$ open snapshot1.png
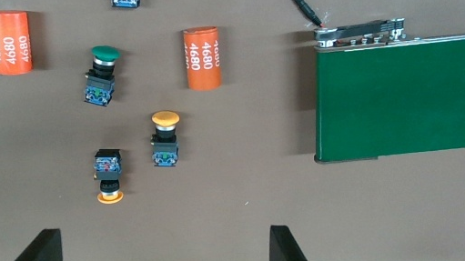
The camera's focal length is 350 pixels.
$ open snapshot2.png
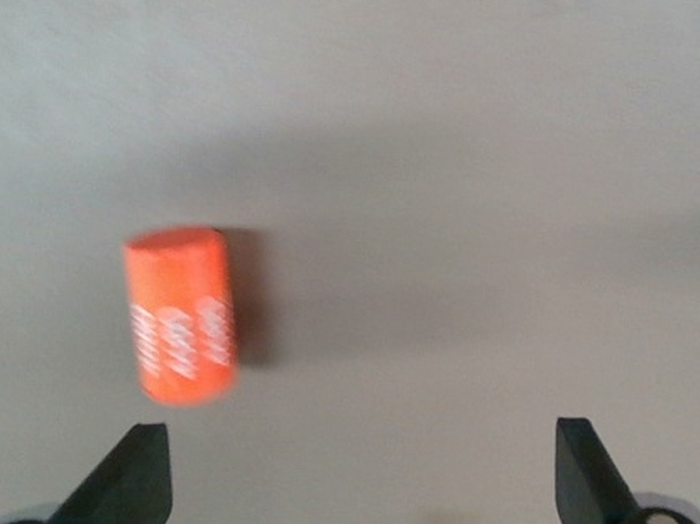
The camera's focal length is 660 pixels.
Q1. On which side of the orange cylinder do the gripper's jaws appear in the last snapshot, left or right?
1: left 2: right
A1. 2

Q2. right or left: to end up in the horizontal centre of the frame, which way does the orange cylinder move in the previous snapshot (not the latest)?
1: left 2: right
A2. 2

